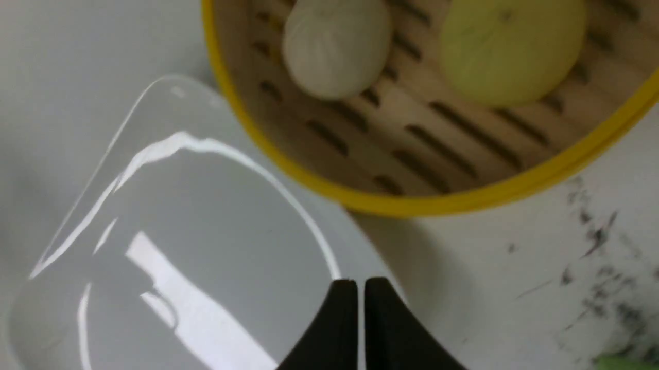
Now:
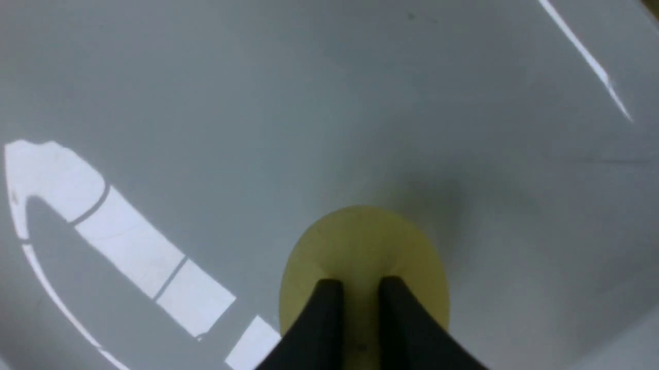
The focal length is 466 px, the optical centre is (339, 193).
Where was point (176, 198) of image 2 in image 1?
[166, 347]
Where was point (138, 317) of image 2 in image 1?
out of view
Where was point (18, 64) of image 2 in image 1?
[92, 275]
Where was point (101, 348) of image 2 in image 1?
out of view
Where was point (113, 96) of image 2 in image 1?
[135, 290]
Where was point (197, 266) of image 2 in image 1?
out of view
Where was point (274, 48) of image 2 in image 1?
[208, 259]
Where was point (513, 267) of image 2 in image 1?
out of view
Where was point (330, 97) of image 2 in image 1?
[236, 284]
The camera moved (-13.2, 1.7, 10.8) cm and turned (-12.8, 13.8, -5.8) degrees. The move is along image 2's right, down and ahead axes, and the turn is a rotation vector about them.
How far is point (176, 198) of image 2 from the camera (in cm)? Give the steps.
Same point in image 1: (166, 347)
Lens distortion: small
Corrected for the turn = (166, 347) rotated by (12.8, -13.8, 5.8) degrees = (23, 225)
Shift in x = 23 − 176 = -153 px
Pixels from centre = 23 − 339 = -316 px
Depth = (focal length × move right − pixels from centre × move ahead) ÷ shift = (466 × (-13.2) − (-316) × 10.8) ÷ (-153) = (-6151.2 − (-3412.8)) ÷ (-153) = -2738.4 ÷ (-153) = 17.9 cm
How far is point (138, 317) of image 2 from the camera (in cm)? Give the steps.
Same point in image 1: out of view, so can't triangulate
Depth by eye ≈ 19.2 cm
